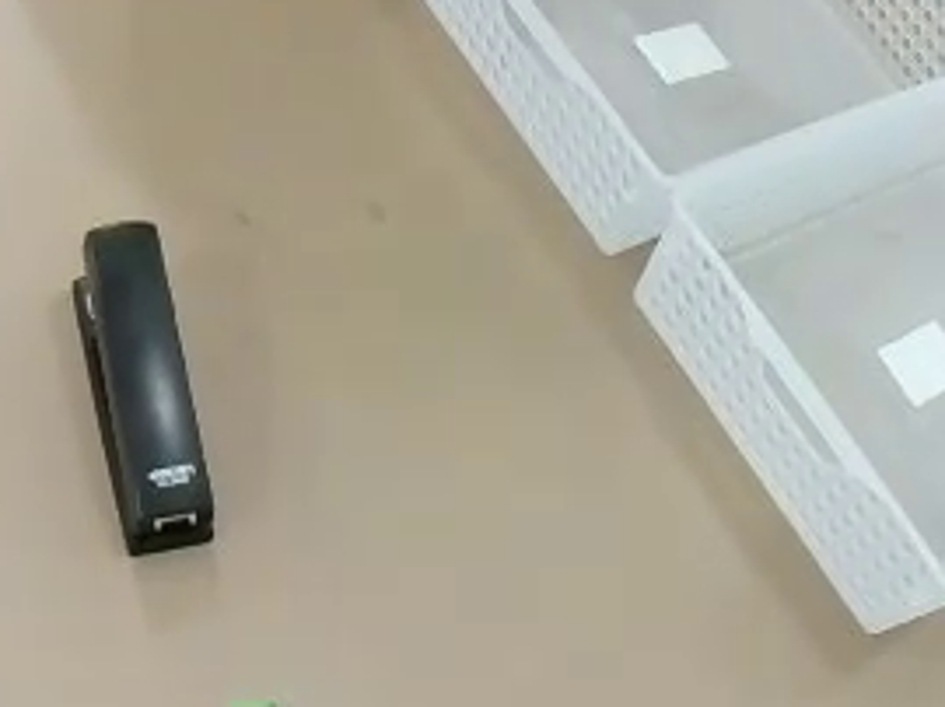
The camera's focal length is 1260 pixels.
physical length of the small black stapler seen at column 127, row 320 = 11.8 cm.
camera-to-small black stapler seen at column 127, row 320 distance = 42.8 cm.
